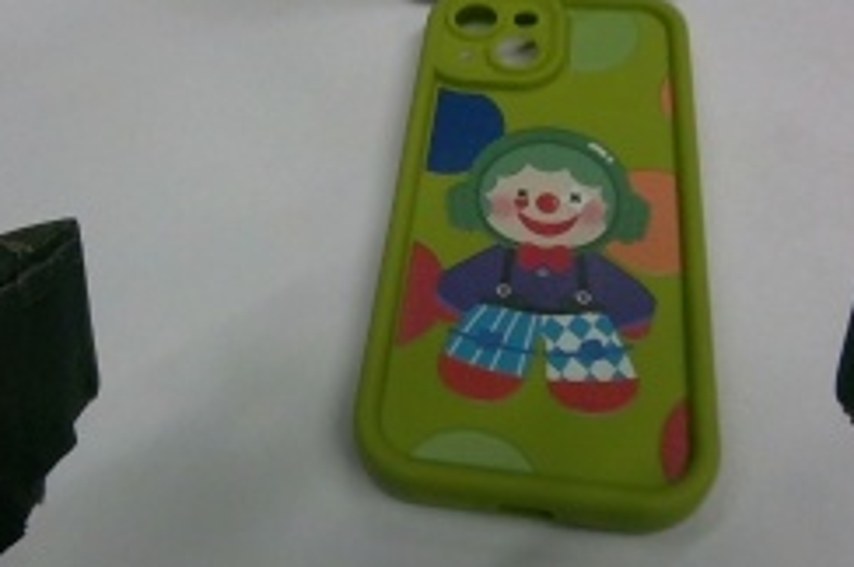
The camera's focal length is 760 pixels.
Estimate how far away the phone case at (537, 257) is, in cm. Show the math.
True span ≈ 7.5 cm
Edges: (385, 252), (706, 264)
Span in pixels = √((706 - 385)² + (264 - 252)²) = 321 px
Distance = focal length × true span / span in pixels = 760 × 7.5 / 321 = 17.8 cm
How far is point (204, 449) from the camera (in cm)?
17.5
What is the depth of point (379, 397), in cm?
16.5
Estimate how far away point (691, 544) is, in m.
0.155
